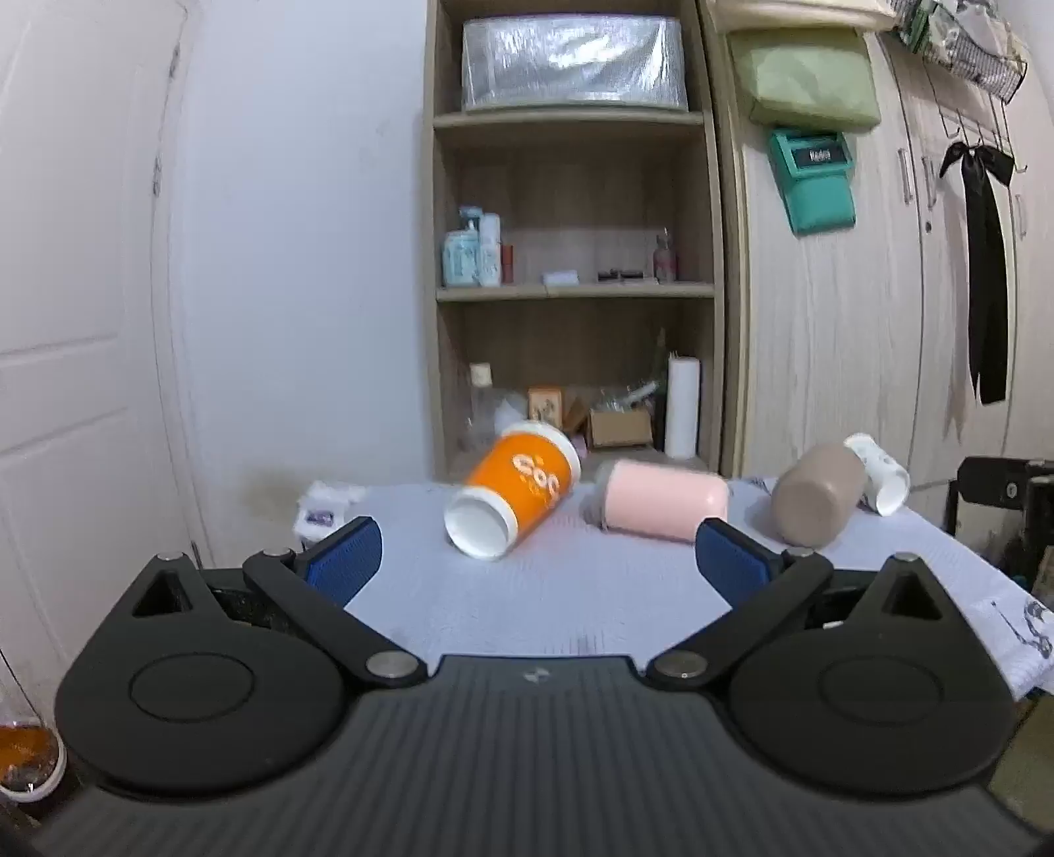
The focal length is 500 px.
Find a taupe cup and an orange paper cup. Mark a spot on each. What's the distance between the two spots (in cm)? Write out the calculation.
Taupe cup: at (817, 495), depth ≈ 35.6 cm
Orange paper cup: at (532, 468), depth ≈ 42.8 cm
Offset in the image plane ≈ 23.7 cm
Depth offset = 42.8 - 35.6 = 7.2 cm
Straight-line distance = √(offset in the image plane² + depth offset²) = √(23.7² + 7.2²) = 24.8 cm
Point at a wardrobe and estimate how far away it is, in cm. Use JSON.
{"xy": [854, 320], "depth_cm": 70.1}
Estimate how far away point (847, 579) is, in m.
0.082
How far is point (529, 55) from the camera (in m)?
0.669
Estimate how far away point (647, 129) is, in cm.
76.0
